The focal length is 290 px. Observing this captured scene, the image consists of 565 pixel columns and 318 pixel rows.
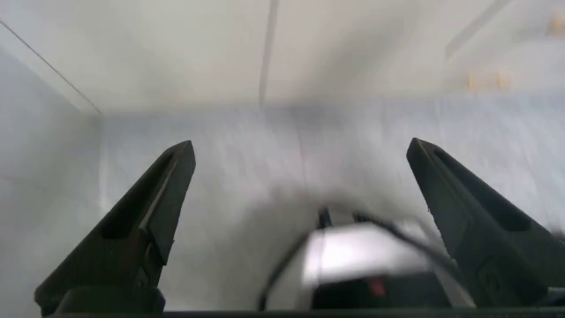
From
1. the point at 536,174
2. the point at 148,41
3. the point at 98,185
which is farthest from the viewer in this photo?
the point at 536,174

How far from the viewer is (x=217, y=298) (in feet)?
2.439

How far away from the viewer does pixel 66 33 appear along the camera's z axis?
18.05 inches

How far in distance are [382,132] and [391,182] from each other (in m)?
0.164

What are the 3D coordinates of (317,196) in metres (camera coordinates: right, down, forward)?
(0.112, 0.098, 0.849)

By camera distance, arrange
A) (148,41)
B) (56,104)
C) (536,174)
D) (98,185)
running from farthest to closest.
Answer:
(536,174), (98,185), (56,104), (148,41)

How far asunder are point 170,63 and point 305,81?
0.321 metres

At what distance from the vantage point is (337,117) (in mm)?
923

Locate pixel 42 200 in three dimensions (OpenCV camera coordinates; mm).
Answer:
(-453, 73, 548)

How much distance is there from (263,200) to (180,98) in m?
0.351

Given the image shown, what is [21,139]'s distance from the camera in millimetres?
501

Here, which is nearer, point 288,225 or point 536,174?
point 288,225

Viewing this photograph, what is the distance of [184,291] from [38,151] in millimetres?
456

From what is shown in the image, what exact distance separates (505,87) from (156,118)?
1.165 m

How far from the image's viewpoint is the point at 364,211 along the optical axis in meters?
0.855

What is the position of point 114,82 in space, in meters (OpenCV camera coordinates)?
(-0.351, -0.172, 0.611)

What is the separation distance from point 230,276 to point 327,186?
371 millimetres

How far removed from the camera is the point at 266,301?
742 millimetres

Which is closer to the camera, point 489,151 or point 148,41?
point 148,41

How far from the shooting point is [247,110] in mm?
888

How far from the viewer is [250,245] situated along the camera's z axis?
2.586 ft

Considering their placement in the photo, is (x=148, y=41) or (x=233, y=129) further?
(x=233, y=129)

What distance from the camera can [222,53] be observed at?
562mm
